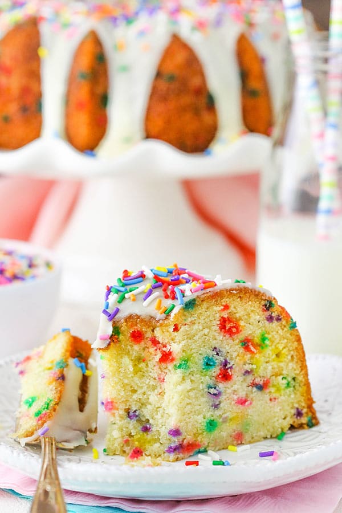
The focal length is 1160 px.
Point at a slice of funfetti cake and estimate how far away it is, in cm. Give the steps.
Position in the image: (57, 392)
Edge pixels: (57, 443), (66, 329)
Size in pixels = √((66 - 57)² + (443 - 329)²) = 114 px
True size ≈ 4.8 cm
Depth = focal length × true size / size in pixels = 1160 × 4.8 / 114 = 48.8 cm
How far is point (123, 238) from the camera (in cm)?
77.5
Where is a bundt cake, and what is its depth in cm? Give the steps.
Position in the image: (196, 365)
Edge pixels: (94, 346), (309, 385)
Size in pixels = √((309 - 94)² + (385 - 346)²) = 219 px
True size ≈ 9.1 cm
Depth = focal length × true size / size in pixels = 1160 × 9.1 / 219 = 48.2 cm
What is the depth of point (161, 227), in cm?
78.4
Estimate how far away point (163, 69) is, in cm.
68.9
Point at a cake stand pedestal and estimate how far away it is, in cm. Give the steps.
Position in the image: (135, 235)
Edge pixels: (58, 241), (218, 233)
Size in pixels = √((218 - 58)² + (241 - 233)²) = 160 px
True size ≈ 10.8 cm
Depth = focal length × true size / size in pixels = 1160 × 10.8 / 160 = 78.3 cm
